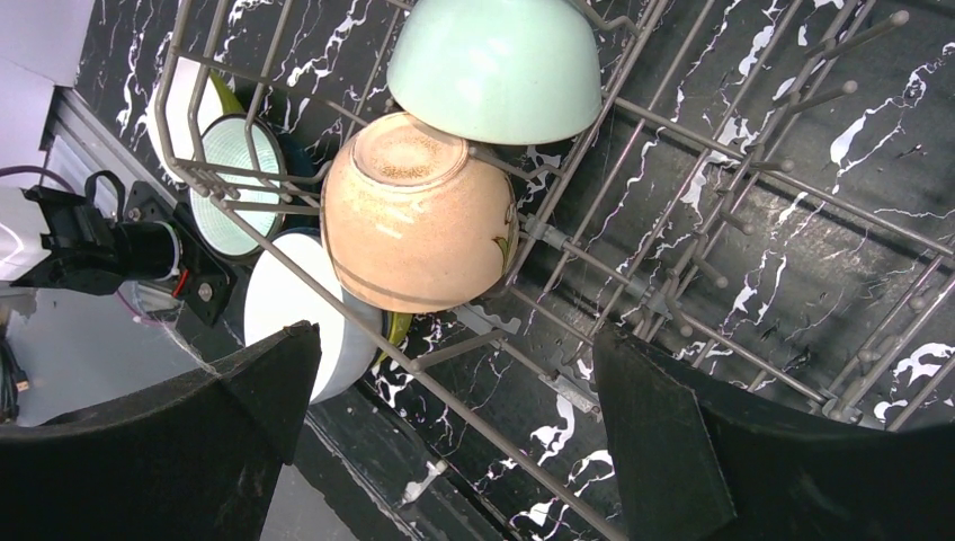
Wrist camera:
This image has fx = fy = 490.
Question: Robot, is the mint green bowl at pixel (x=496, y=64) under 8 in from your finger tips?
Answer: yes

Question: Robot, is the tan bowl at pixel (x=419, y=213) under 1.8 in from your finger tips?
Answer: no

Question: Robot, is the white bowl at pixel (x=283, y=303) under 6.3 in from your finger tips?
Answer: no

